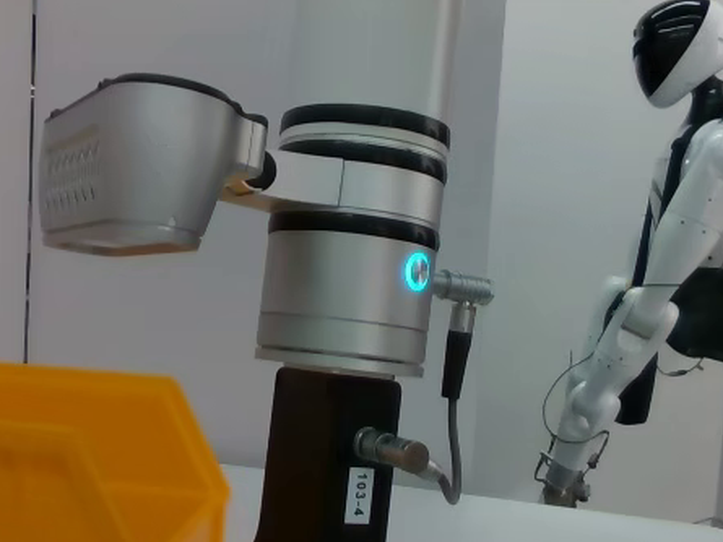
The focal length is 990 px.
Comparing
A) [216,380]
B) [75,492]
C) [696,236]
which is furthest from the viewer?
[696,236]

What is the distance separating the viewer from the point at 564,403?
2.00m

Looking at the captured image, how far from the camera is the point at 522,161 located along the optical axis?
2420 mm

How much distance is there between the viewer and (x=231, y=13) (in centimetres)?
82.7

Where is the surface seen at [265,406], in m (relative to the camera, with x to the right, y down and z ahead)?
(-0.081, 0.116, 0.835)

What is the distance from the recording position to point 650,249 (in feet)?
6.52

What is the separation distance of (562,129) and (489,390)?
0.65 metres

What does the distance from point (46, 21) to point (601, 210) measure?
1.76 metres

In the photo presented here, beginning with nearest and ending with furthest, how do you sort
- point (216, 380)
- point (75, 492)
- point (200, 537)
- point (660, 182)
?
point (75, 492)
point (200, 537)
point (216, 380)
point (660, 182)

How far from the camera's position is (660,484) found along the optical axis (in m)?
2.50

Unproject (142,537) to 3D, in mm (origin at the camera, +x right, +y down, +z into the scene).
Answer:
(-115, 140, 508)

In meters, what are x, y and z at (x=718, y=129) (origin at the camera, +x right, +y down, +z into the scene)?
(0.647, -0.257, 1.883)

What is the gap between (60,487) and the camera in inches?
15.61

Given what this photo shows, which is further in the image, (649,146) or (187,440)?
(649,146)

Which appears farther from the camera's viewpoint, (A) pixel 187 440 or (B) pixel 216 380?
(B) pixel 216 380

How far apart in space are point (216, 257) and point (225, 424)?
0.14 meters

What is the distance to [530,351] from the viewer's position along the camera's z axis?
2.43 m

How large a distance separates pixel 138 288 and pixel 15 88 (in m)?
0.20

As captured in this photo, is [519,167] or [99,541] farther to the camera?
[519,167]

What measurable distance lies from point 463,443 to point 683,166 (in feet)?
4.33

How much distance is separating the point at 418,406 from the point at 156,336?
234 millimetres

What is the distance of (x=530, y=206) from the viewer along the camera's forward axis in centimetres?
242.1

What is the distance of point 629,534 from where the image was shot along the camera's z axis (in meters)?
0.71
